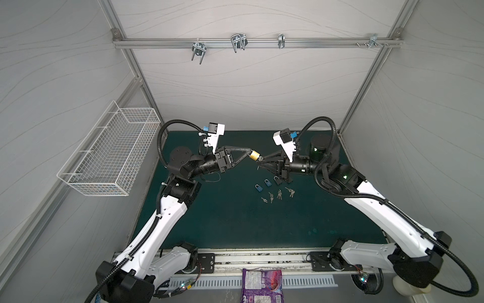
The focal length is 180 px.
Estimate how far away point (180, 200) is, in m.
0.492
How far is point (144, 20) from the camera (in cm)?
78.2
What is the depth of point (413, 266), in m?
0.410
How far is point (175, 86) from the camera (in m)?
1.010
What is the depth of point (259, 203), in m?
0.930
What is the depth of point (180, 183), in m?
0.528
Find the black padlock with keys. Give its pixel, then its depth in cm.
(278, 181), 100.0 cm
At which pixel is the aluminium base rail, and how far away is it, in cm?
(230, 261), 76.6 cm
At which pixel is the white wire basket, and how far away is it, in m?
(106, 162), 0.688 m
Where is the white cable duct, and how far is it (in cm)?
(175, 284), 70.9 cm
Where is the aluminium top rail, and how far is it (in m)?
(117, 42), 0.782 m
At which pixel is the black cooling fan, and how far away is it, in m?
(367, 283), 0.735 m
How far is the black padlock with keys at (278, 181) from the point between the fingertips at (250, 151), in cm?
49.0
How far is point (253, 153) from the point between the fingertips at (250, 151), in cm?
1.3
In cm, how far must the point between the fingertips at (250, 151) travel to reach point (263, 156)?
4.6
